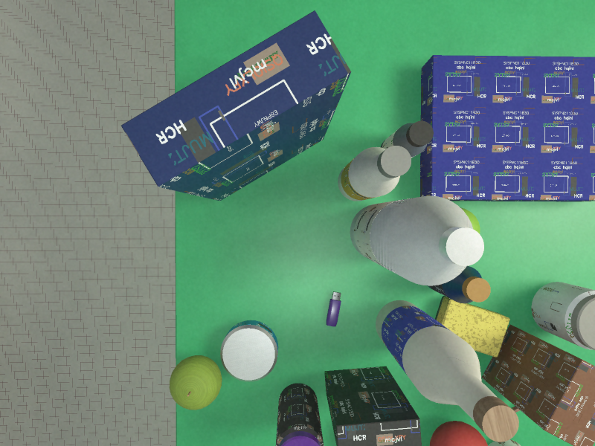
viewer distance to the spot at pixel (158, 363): 135 cm
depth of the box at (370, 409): 49 cm
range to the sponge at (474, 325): 59 cm
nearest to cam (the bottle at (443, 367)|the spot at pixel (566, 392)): The bottle at (443, 367)
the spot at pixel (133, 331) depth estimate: 134 cm
